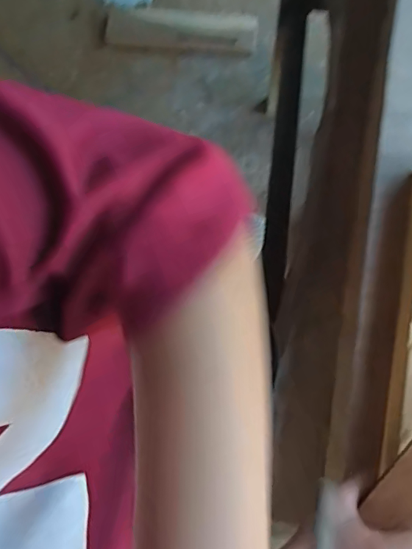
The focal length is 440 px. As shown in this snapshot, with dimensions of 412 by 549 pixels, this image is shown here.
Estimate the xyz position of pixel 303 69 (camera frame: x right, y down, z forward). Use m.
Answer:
(0.153, -0.322, 0.631)

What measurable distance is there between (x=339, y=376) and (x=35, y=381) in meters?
0.381

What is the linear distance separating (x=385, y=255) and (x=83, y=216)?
37.2cm

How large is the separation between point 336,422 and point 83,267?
421 mm

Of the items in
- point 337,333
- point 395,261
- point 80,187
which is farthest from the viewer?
point 337,333

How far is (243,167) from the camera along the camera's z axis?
51.98 inches

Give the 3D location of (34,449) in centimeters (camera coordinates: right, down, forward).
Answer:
(-8.1, 7.9, 25.3)

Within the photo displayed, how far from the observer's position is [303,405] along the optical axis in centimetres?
54.9

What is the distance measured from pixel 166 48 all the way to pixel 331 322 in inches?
42.76

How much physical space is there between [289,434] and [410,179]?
31.6 cm

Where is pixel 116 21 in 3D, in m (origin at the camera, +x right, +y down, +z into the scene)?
(-0.278, -0.781, 1.257)

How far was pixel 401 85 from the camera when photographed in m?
0.427

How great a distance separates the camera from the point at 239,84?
1.271m

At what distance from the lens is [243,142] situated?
4.361 feet

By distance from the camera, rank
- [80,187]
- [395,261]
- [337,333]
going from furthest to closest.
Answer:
1. [337,333]
2. [395,261]
3. [80,187]

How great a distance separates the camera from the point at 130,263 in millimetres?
176

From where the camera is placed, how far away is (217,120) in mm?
1318

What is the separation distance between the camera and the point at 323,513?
1.014ft

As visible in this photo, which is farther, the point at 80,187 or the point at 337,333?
the point at 337,333

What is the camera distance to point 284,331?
56.7 cm

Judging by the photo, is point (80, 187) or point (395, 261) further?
point (395, 261)

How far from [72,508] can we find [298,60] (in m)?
0.636
